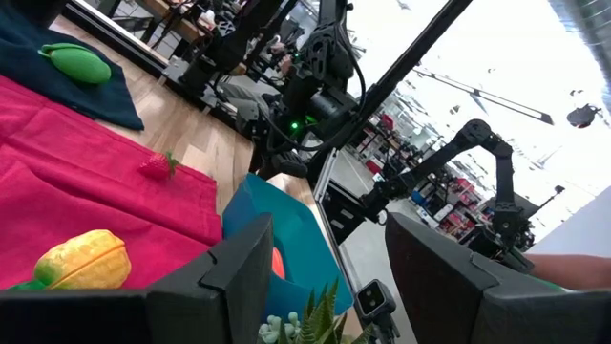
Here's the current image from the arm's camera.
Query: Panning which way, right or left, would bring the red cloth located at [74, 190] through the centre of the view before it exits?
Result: Left
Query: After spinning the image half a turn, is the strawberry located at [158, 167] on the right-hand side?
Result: Yes
